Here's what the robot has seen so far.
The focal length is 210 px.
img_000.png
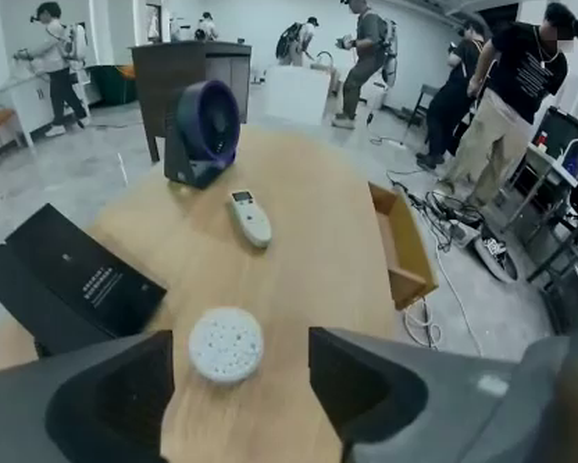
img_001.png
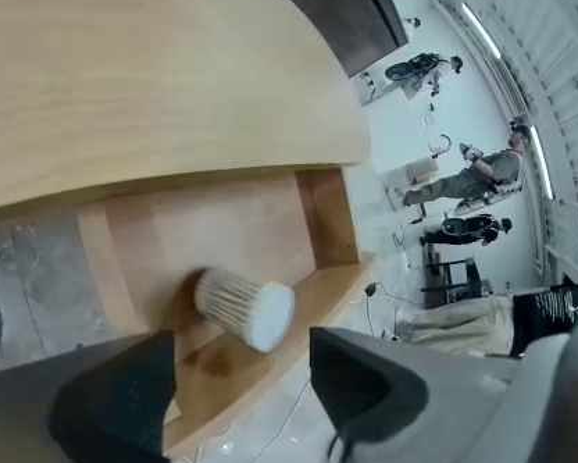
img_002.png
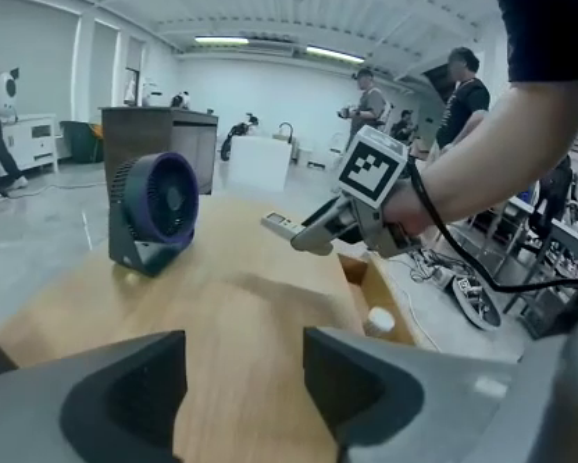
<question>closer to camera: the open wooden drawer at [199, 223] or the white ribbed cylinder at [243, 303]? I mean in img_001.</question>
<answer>The white ribbed cylinder</answer>
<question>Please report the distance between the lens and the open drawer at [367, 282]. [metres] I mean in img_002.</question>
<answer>0.604 m</answer>
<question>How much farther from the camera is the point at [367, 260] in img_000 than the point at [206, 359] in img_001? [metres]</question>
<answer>0.168 m</answer>
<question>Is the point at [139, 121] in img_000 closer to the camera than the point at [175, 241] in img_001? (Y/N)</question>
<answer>N</answer>
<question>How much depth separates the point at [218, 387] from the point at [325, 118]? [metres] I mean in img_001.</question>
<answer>0.088 m</answer>
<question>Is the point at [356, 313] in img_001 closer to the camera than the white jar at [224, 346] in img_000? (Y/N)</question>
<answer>N</answer>
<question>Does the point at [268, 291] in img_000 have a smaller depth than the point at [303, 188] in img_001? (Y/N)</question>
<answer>Y</answer>
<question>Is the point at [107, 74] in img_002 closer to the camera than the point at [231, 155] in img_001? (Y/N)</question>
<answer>N</answer>
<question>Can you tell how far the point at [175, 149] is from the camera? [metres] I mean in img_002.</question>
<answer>0.941 m</answer>
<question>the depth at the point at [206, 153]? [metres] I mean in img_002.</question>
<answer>1.423 m</answer>
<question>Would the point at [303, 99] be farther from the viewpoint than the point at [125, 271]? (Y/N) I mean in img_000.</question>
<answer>Y</answer>
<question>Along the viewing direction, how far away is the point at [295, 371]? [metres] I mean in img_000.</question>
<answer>0.195 m</answer>
